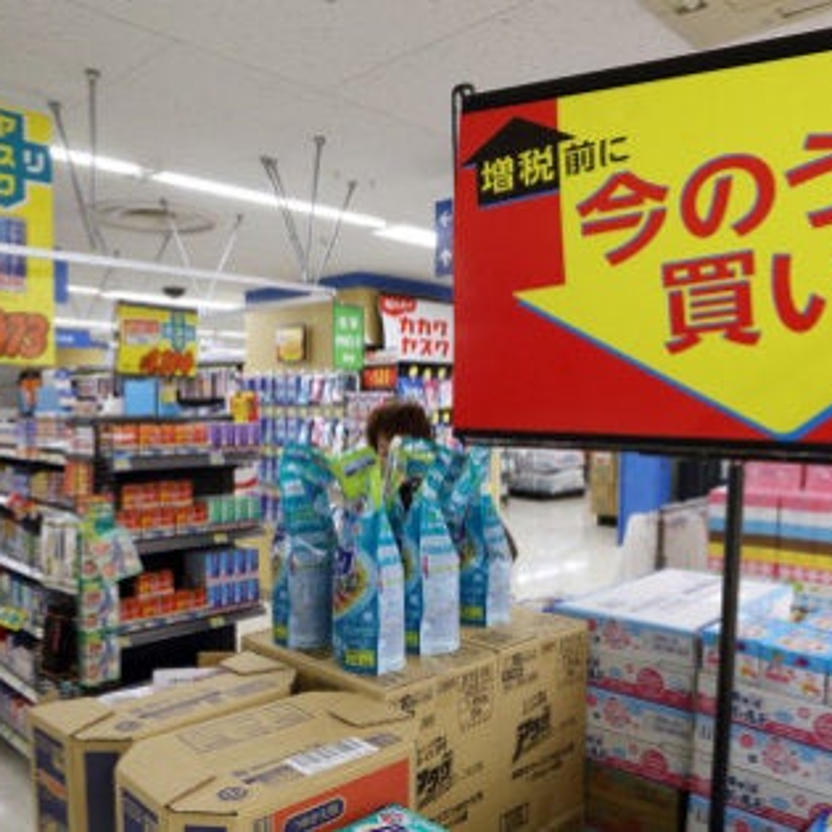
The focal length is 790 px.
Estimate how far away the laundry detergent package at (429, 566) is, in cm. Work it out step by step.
Edge pixels: (430, 496), (437, 655)
Real size: about 30.4 cm
Size in pixels = sqrt((437 - 430)^2 + (655 - 496)^2) = 159 px
Distance from the camera = focal length * real size / size in pixels = 790 * 30.4 / 159 = 151.0 cm
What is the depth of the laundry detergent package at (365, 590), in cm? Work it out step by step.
Edge pixels: (379, 482), (384, 674)
Real size: about 34.3 cm
Size in pixels = sqrt((384 - 379)^2 + (674 - 482)^2) = 192 px
Distance from the camera = focal length * real size / size in pixels = 790 * 34.3 / 192 = 141.1 cm
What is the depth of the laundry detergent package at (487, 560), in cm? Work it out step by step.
Edge pixels: (485, 493), (488, 626)
Real size: about 28.2 cm
Size in pixels = sqrt((488 - 485)^2 + (626 - 493)^2) = 133 px
Distance from the camera = focal length * real size / size in pixels = 790 * 28.2 / 133 = 167.5 cm
